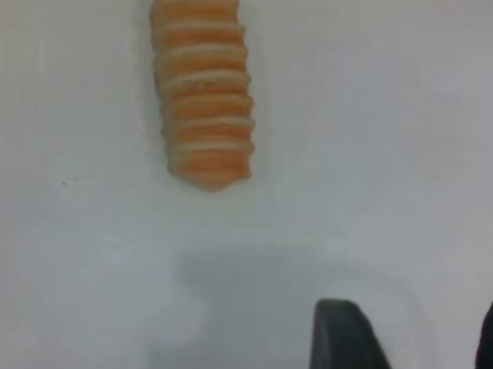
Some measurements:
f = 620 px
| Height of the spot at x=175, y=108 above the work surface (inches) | 1.4 |
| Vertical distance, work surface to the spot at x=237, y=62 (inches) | 1.4 |
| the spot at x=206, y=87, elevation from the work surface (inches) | 1.7 |
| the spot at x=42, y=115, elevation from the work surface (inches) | 0.0 |
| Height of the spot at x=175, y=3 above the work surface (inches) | 1.5 |
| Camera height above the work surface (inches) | 16.7 |
